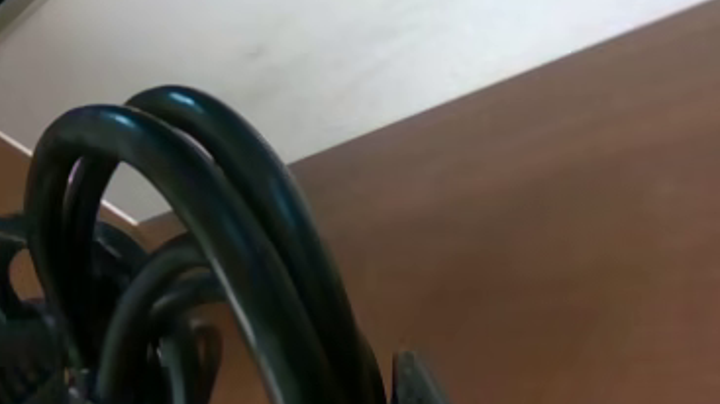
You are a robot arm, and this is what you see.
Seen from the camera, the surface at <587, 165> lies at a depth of 54 centimetres.
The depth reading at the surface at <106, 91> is 87 centimetres.
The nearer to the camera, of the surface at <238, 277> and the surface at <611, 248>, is the surface at <238, 277>.
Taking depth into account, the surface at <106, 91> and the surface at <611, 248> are 68 centimetres apart.
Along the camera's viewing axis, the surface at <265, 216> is 8 centimetres out.
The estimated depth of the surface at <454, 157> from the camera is 67 centimetres.
